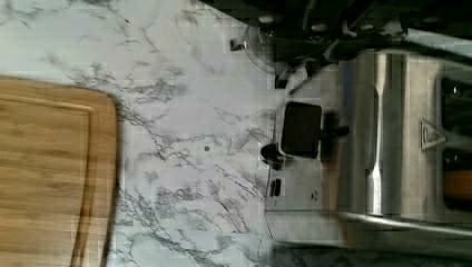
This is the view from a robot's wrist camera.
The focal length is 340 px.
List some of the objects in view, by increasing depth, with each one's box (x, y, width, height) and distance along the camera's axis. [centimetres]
- silver toaster: [262, 50, 210, 209]; 21.5 cm
- wooden cutting board: [0, 77, 117, 190]; 33.2 cm

